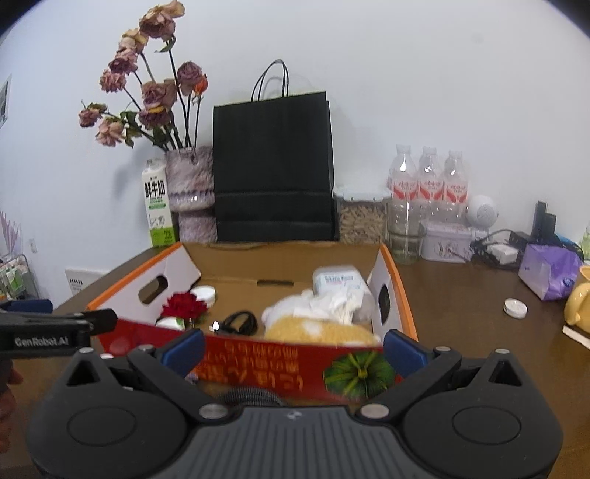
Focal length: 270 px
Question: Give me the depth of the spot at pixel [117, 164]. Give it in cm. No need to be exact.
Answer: 72 centimeters

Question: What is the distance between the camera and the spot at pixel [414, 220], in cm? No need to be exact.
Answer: 51 centimeters

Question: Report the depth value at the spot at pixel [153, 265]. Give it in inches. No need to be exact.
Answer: 14 inches

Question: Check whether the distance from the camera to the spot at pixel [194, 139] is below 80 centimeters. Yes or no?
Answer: Yes

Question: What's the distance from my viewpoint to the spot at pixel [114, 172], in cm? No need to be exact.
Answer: 74 centimeters

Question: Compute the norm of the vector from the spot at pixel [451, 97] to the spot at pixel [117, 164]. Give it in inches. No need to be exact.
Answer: 39 inches

